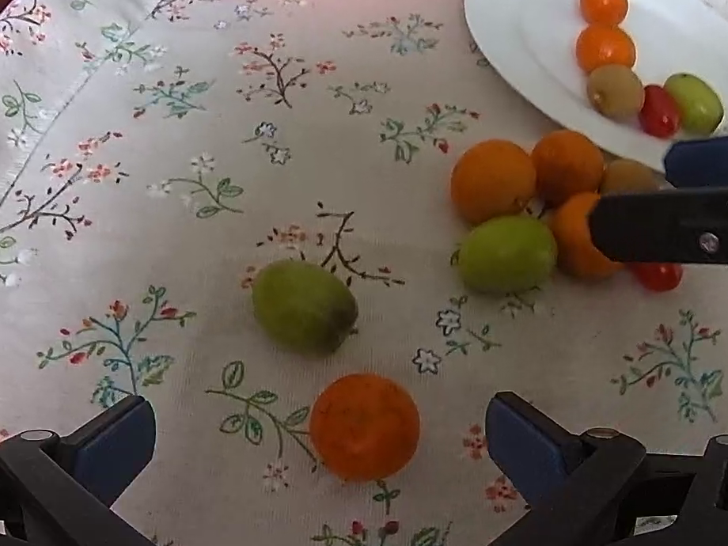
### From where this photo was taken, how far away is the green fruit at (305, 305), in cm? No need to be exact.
About 18 cm from the camera.

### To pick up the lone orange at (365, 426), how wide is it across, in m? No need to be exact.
Looks like 0.03 m.

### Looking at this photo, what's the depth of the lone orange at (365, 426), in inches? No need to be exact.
Approximately 6 in.

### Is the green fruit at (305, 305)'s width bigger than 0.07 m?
no

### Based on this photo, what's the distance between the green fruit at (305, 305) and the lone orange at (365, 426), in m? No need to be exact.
It's about 0.04 m.

